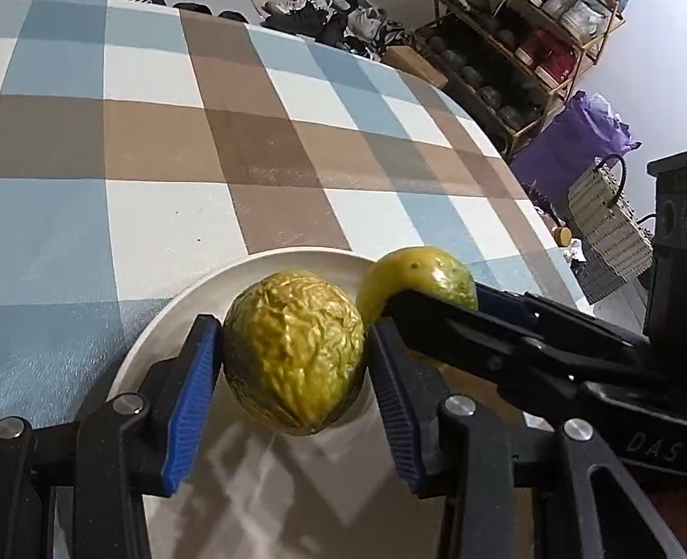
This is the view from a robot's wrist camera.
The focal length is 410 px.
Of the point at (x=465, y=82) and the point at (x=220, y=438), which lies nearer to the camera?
the point at (x=220, y=438)
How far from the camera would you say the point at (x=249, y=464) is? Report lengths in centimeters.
16cm
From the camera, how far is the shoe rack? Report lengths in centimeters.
139cm
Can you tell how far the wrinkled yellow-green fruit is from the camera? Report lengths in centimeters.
10cm
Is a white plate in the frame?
yes
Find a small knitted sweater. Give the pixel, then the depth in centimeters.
no small knitted sweater in this image
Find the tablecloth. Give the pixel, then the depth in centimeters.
(x=37, y=149), 17cm
